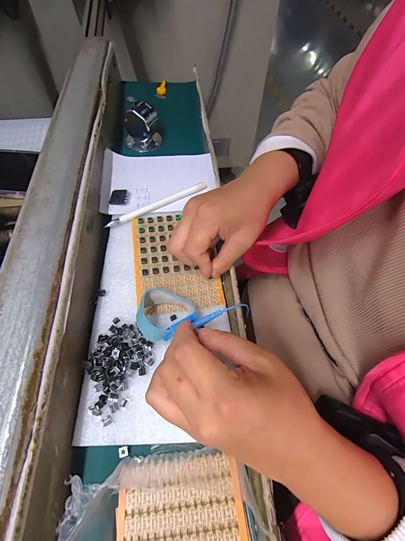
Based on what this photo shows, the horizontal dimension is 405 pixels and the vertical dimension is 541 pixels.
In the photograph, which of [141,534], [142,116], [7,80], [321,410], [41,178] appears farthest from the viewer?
[7,80]

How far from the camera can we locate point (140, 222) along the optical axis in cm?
30.6

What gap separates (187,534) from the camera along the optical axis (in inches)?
6.70

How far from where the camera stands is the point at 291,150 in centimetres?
28.2

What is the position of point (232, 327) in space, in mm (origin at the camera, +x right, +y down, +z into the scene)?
(29, 55, 252)

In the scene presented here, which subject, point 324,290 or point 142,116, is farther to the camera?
point 142,116

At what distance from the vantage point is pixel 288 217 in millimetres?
318

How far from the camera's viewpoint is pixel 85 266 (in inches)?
10.64

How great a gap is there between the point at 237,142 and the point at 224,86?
246mm

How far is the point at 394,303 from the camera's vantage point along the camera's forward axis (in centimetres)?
16.9

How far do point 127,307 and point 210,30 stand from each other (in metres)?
1.118

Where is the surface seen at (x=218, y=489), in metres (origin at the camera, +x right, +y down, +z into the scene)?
(0.011, 0.156, 0.184)

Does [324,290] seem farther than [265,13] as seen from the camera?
No

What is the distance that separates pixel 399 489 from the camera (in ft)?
0.513

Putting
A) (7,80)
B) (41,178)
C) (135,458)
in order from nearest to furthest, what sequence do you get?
(135,458)
(41,178)
(7,80)

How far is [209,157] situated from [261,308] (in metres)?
0.223

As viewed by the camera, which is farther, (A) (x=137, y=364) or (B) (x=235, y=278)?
(B) (x=235, y=278)

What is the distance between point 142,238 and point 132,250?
1.8 cm

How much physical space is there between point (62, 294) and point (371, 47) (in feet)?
1.007

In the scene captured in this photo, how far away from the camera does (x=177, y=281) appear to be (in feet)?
0.893

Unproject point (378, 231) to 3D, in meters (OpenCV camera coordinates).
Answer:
(0.122, -0.027, 0.184)

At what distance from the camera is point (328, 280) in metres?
0.230

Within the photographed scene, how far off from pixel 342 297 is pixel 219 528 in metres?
0.187
